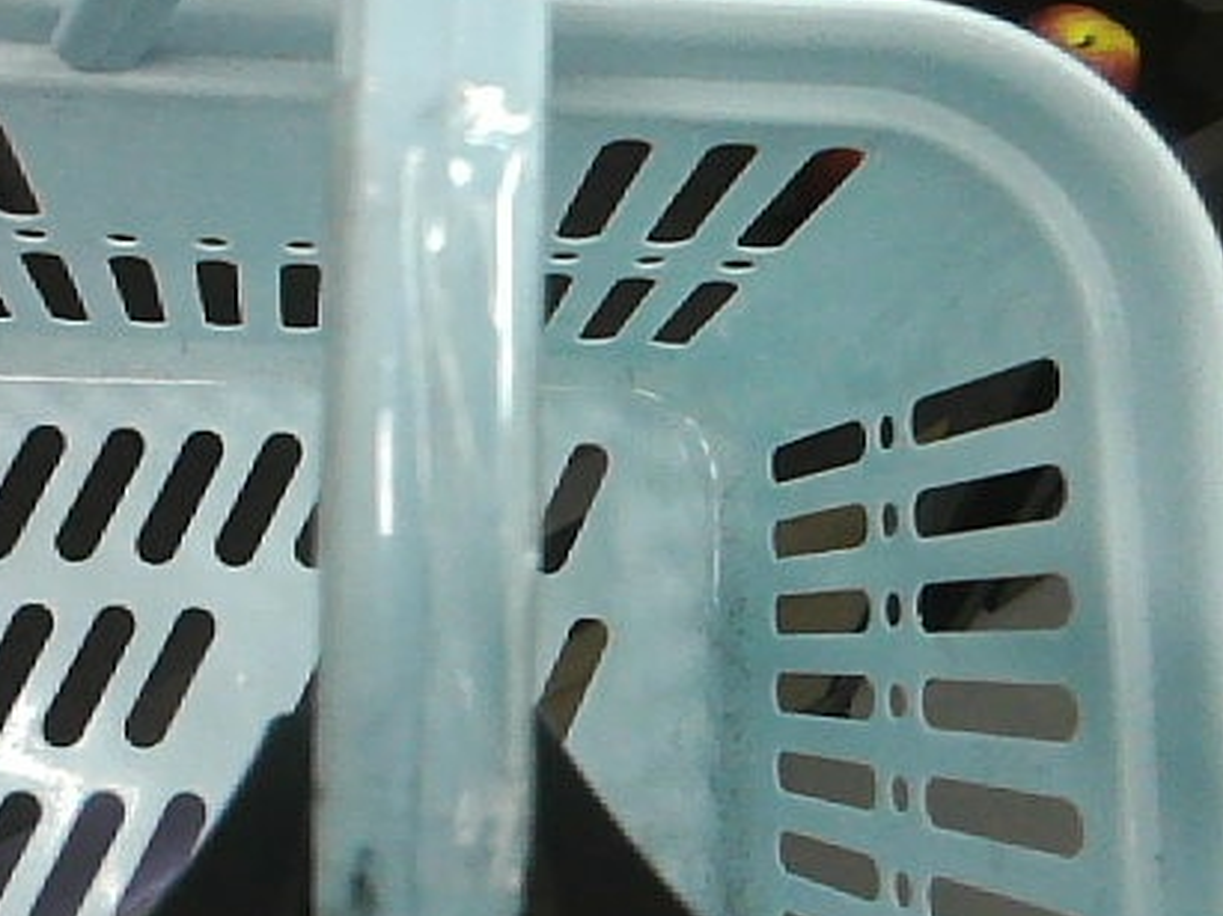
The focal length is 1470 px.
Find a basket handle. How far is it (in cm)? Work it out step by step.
Location: (429, 322)
Opposite edges: (323, 499), (540, 505)
Size in pixels = √((540 - 323)² + (505 - 499)²) = 217 px
Physical size ≈ 1.4 cm
Depth = focal length · physical size / size in pixels = 1470 · 1.4 / 217 = 9.5 cm
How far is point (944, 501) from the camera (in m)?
0.263
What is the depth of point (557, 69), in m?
0.207
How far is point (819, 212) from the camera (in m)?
0.245
